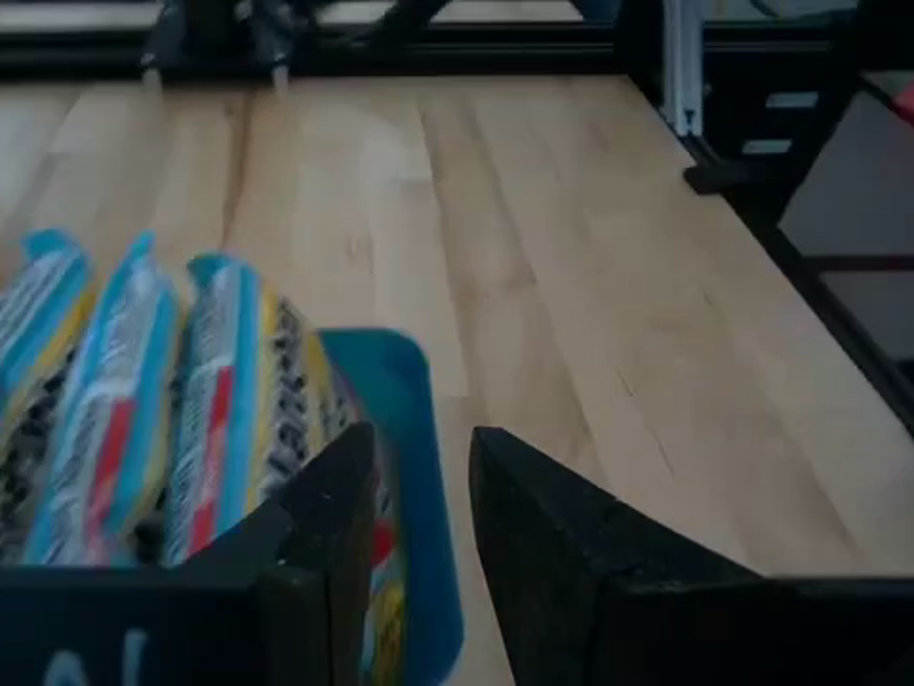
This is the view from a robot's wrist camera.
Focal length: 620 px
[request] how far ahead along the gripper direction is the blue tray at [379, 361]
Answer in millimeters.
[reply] About 116 millimetres along the axis.
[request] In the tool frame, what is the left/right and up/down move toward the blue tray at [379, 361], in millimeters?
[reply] It's 8 millimetres to the left and 26 millimetres down.
